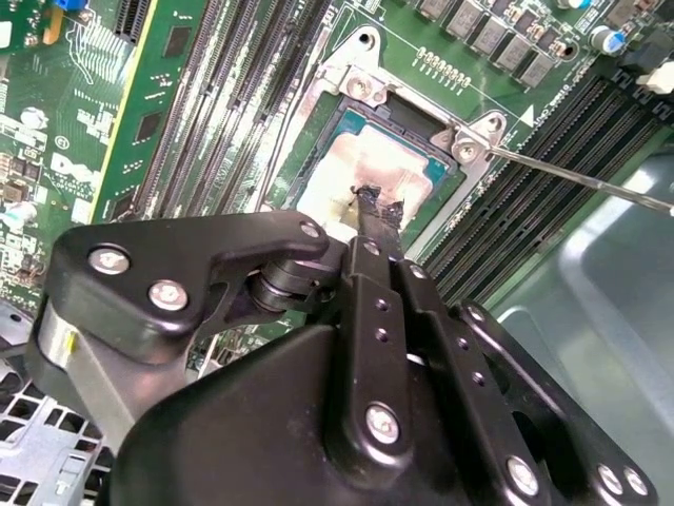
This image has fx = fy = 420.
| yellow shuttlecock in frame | No. |
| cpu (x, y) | (362, 162) |
